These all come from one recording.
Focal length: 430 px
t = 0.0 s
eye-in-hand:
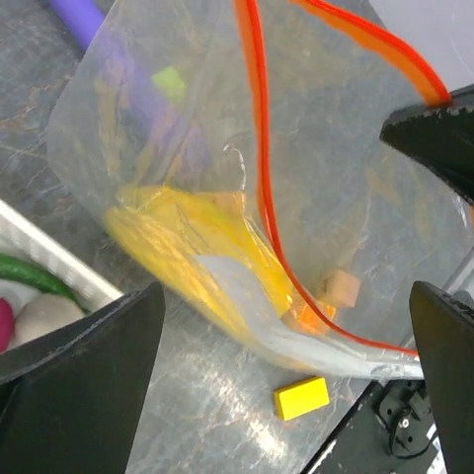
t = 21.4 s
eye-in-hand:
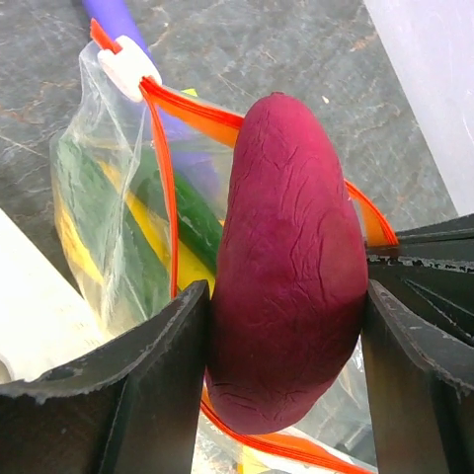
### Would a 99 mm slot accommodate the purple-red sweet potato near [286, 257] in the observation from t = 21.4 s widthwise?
yes

